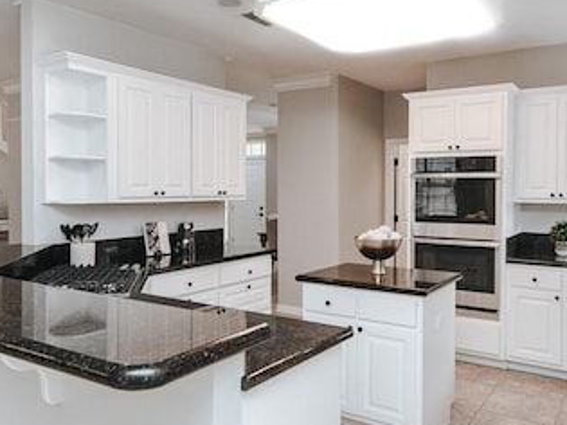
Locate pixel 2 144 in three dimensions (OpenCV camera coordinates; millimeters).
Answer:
(-4367, -1064, 8511)

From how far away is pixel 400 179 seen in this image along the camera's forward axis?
673 centimetres

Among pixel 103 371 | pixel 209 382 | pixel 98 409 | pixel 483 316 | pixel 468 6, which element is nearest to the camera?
pixel 103 371

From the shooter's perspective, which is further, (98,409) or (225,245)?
(225,245)

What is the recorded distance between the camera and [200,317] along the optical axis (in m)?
1.49

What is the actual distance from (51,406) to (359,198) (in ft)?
15.8

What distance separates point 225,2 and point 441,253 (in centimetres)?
263

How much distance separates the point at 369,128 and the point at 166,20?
3191mm

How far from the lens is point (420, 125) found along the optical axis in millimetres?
4624

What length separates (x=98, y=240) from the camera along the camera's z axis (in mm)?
4094

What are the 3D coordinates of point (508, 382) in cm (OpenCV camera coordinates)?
(174, 131, 403)

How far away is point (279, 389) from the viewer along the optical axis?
1631 mm

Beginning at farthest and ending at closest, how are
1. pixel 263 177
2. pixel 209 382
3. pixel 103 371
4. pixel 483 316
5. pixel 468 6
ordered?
pixel 263 177 > pixel 483 316 > pixel 468 6 > pixel 209 382 > pixel 103 371

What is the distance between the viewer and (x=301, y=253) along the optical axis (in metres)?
6.13

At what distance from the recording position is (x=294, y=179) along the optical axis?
6.17 m

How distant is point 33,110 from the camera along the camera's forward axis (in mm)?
3615

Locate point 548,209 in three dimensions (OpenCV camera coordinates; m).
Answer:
(2.35, -0.03, 4.59)

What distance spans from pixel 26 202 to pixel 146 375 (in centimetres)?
299

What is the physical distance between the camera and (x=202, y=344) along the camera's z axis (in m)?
1.23

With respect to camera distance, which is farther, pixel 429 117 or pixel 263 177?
pixel 263 177

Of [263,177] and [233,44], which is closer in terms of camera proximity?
[233,44]

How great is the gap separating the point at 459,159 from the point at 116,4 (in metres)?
2.91

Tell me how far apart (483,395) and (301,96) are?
373 cm
